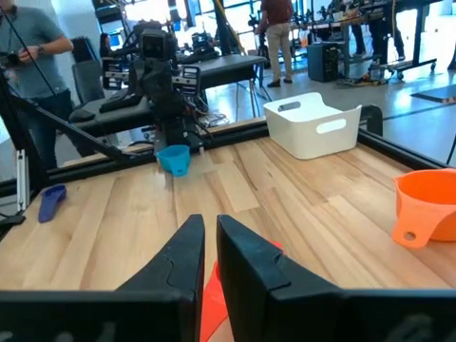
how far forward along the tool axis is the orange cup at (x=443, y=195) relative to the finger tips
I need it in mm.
243 millimetres.
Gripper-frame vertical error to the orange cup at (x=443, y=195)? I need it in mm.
100 millimetres down.
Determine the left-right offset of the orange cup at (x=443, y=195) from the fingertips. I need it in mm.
306 millimetres to the right.
